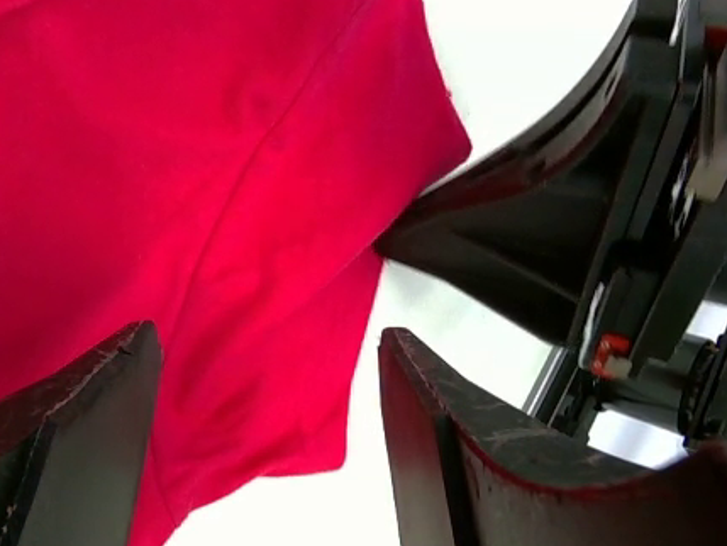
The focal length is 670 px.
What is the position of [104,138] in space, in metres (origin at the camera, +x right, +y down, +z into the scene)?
(-0.065, -0.034, 0.160)

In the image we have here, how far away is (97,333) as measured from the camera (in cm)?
17.1

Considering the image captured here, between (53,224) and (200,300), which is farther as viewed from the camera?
(200,300)

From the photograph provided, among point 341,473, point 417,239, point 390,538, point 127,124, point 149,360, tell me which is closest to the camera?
point 149,360

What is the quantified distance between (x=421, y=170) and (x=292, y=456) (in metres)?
0.12

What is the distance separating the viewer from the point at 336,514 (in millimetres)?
283

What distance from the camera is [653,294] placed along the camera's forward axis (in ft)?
0.62

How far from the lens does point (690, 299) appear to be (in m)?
0.18

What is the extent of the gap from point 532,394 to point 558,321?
0.19 meters

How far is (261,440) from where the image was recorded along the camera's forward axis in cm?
22.7

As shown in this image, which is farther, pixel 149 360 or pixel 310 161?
pixel 310 161

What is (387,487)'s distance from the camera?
310mm

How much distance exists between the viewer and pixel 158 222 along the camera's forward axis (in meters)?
0.18

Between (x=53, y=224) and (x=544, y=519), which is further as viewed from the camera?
(x=53, y=224)

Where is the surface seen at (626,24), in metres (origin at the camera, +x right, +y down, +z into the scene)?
(0.069, -0.065, 0.182)

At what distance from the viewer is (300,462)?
0.24 metres

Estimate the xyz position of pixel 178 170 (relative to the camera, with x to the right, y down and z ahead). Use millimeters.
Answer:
(-51, -28, 179)

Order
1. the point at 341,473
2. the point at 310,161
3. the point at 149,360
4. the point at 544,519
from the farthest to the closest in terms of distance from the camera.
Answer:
the point at 341,473
the point at 310,161
the point at 149,360
the point at 544,519

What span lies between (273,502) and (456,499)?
0.600ft

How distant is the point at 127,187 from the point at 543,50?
0.23 metres

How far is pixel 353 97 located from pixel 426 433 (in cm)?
14.9

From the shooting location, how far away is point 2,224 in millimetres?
145

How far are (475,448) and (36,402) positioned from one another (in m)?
0.06
